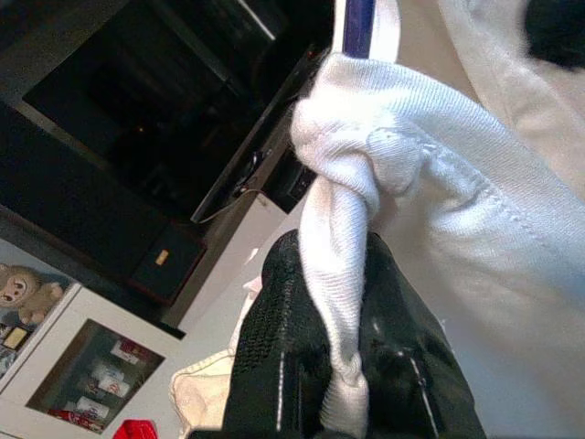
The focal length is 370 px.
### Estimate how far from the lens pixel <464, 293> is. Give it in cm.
9.5 centimeters

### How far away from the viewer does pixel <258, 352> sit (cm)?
6.0 centimeters

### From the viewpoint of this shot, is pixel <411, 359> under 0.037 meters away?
no

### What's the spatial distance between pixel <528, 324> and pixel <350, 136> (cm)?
7.3 centimeters

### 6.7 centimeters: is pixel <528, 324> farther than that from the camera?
yes

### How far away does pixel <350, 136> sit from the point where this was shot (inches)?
2.5 inches

